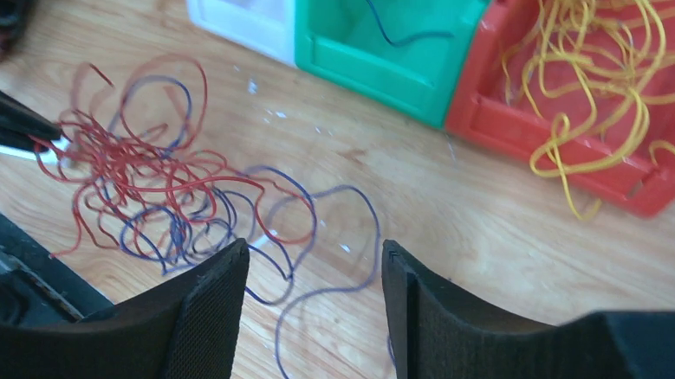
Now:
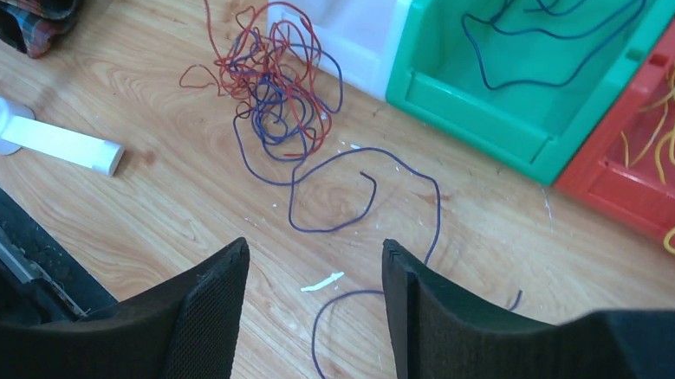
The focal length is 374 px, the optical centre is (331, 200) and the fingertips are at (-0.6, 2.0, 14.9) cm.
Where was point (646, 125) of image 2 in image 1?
[522, 61]
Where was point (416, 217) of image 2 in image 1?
[336, 173]
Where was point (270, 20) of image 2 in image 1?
[192, 3]
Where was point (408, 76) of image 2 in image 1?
[309, 41]
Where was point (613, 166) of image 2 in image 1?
[485, 102]
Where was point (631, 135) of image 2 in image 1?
[512, 73]
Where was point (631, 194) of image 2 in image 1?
[503, 126]
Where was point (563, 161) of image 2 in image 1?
[445, 103]
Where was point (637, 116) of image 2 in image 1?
[514, 54]
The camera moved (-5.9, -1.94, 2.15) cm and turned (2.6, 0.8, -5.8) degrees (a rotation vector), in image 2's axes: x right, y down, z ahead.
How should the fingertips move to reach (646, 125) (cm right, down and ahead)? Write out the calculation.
Same point in image 1: (522, 61)
Lens distortion: small
With the camera's turn undone = (522, 61) rotated by (-2.6, -0.8, 5.8) degrees = (525, 100)
Parallax in x = 525 − 646 = -121 px
Pixels from centre = 525 − 331 = 194 px
Depth = (focal length × move right − pixels from centre × move ahead) / parallax = (374 × (-5.9) − 194 × 2.15) / (-121) = (-2206.6 − 417.1) / (-121) = -2623.7 / (-121) = 21.7 cm
Right of the camera ≈ 18.6 cm
Down from the camera ≈ -4.4 cm
From the fingertips = (right, down, depth) − fingertips = (18.6, -4.4, 21.7) − (-0.6, 2.0, 14.9) = (19.2, -6.4, 6.8) cm
Between the fingers? no
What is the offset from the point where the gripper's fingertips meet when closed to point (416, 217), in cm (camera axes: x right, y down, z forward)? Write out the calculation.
Same point in image 1: (336, 173)
Lens distortion: small
With the camera's turn undone = (336, 173) rotated by (-2.6, -0.8, 5.8) degrees = (333, 190)
Parallax in x = 333 − 416 = -83 px
Pixels from centre = 333 − 331 = 2 px
Depth = (focal length × move right − pixels from centre × move ahead) / parallax = (374 × (-5.9) − 2 × 2.15) / (-83) = (-2206.6 − 4.3) / (-83) = -2210.9 / (-83) = 26.6 cm
Right of the camera = (x − centre x) × depth / focal length = (416 − 331) × 26.6 / 374 = 6.0 cm
Down from the camera = (y − centre y) × depth / focal length = (217 − 200) × 26.6 / 374 = 1.2 cm
From the fingertips = (right, down, depth) − fingertips = (6.0, 1.2, 26.6) − (-0.6, 2.0, 14.9) = (6.6, -0.8, 11.7) cm
Between the fingers? no
